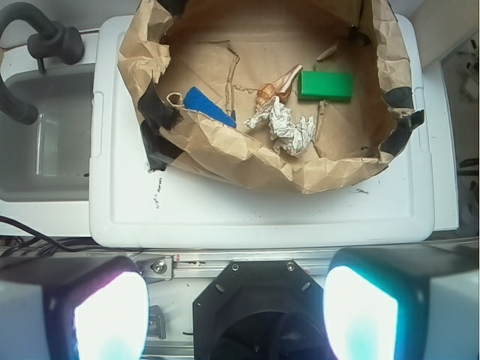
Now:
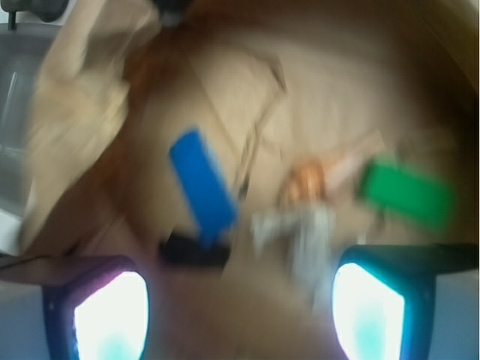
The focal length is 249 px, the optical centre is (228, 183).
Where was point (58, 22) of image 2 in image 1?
[81, 62]
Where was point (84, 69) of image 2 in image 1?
[147, 40]
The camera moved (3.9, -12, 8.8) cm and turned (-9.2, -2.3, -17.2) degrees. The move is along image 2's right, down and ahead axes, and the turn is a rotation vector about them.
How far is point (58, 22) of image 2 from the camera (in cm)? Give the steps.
Match in image 1: (81, 62)
Lens distortion: too large to triangulate
Estimated depth ~ 22.3 cm
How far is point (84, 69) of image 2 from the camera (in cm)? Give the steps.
Match in image 1: (147, 40)
Lens distortion: too large to triangulate
Estimated depth ~ 9.3 cm
